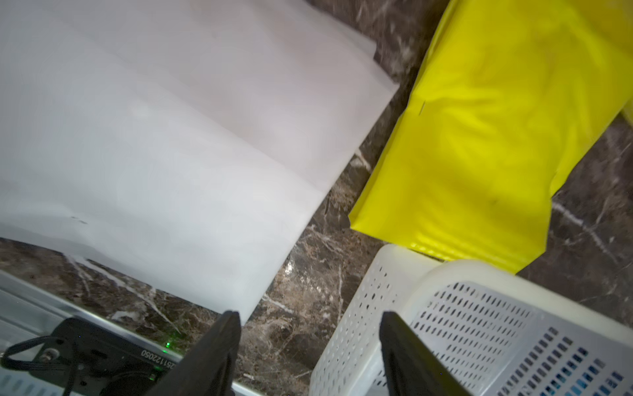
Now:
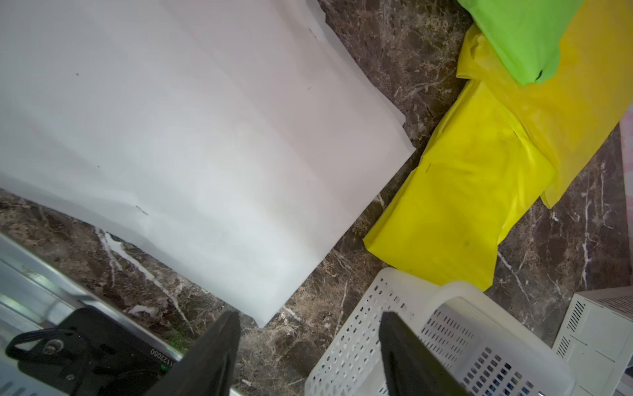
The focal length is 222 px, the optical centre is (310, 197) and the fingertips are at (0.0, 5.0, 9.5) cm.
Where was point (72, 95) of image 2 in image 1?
out of view
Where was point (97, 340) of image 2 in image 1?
[87, 346]
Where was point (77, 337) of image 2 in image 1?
[69, 344]
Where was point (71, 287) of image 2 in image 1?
[53, 300]
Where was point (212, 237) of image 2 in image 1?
[156, 238]
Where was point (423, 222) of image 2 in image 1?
[423, 182]
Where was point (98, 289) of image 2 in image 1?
[77, 299]
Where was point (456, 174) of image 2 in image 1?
[464, 108]
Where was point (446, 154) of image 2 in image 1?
[445, 82]
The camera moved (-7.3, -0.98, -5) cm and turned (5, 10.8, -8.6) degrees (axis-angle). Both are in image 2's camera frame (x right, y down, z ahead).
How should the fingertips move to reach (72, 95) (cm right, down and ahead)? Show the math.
Same point in image 1: out of view, so can't triangulate
Depth ≈ 16.5 cm
Right of the camera ≈ -17.8 cm
Down from the camera ≈ -7.1 cm
Offset = (right, down, depth) − fingertips = (-17.8, -7.1, 16.5) − (0.0, 5.0, 9.5) = (-17.8, -12.1, 7.0) cm
If I closed now, would that point be between the fingertips? no
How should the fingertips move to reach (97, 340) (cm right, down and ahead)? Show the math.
Same point in image 1: (87, 346)
Lens distortion: small
Corrected for the turn = (87, 346) rotated by (-5, -10.8, 8.6) degrees = (-74, 372)
Shift in x = -74 − 97 = -171 px
Pixels from centre = -74 − 310 = -384 px
Depth = (focal length × move right − pixels from centre × move ahead) / shift = (222 × (-7.3) − (-384) × (-5)) / (-171) = (-1620.6 − 1920) / (-171) = -3540.6 / (-171) = 20.7 cm
Right of the camera ≈ -20.0 cm
Down from the camera ≈ 12.6 cm
Offset = (right, down, depth) − fingertips = (-20.0, 12.6, 20.7) − (0.0, 5.0, 9.5) = (-20.0, 7.6, 11.2) cm
If I closed now, would that point be between the fingertips? no
